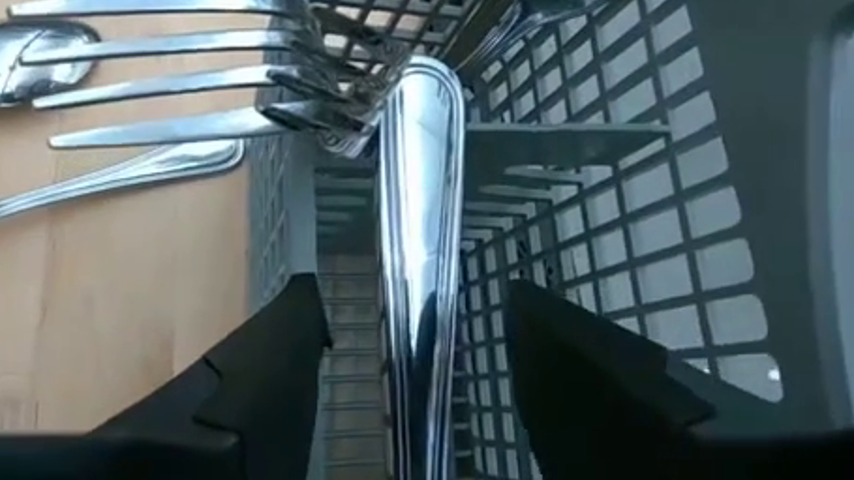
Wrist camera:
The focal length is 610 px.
Within the frame, could more equal-width items be lined up side by side to the left of the basket at (x=770, y=104) than to its right? -> yes
Once the photo is flipped top to bottom, which side of the frame holds the basket at (x=770, y=104), left or right? -> right
